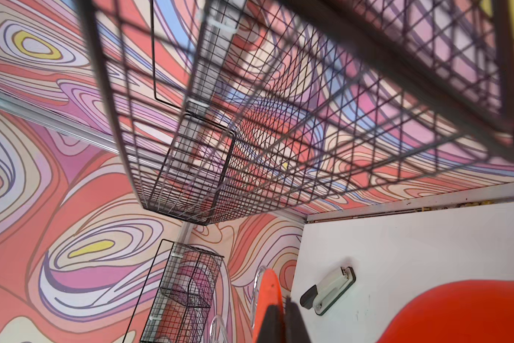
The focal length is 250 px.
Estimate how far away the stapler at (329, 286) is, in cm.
61.4
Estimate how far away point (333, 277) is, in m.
0.58
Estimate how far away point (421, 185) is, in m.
0.48
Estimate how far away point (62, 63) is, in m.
0.47
